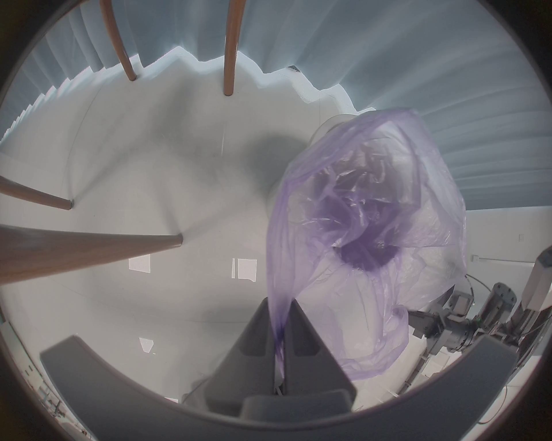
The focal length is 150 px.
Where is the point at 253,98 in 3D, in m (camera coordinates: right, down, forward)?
(-0.068, -0.371, 0.367)

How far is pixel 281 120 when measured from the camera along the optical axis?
1.290ft

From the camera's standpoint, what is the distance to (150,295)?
270 mm

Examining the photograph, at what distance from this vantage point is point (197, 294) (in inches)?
12.13

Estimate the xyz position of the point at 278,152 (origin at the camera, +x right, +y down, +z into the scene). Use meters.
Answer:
(0.007, -0.192, 0.389)

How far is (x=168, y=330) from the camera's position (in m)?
0.275

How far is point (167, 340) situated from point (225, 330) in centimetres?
16.5

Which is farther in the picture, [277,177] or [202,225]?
[277,177]

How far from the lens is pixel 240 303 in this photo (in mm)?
339

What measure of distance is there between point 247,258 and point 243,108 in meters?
0.417

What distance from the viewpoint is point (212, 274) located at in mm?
322

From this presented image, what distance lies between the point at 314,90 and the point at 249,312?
2.516 ft

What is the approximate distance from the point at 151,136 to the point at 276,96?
0.387m

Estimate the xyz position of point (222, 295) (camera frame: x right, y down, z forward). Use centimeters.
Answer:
(-12.8, 18.0, 32.6)

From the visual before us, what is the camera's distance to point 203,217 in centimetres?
32.4

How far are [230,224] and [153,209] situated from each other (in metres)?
0.194

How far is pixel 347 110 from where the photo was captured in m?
0.486

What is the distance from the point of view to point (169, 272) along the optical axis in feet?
0.956

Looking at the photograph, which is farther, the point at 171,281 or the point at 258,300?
the point at 258,300

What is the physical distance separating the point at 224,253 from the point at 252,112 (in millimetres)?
391
